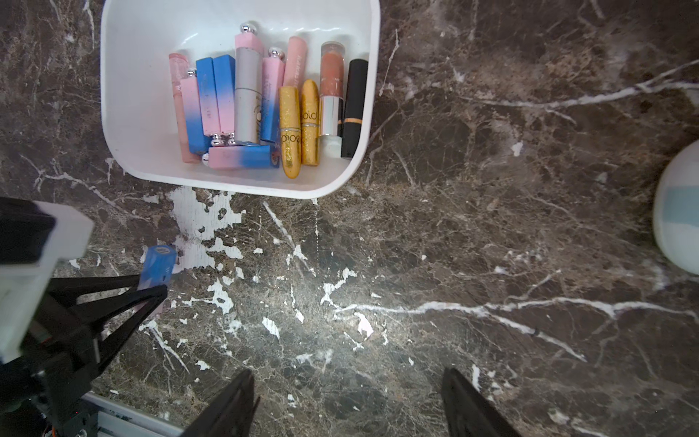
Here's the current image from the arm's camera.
- axial distance tip to the white storage box at column 129, row 125 (cm): 18.7
- gripper-frame in-plane end effector move to the white storage box at column 129, row 125 (cm; positive means left and down): (21.5, -5.8)
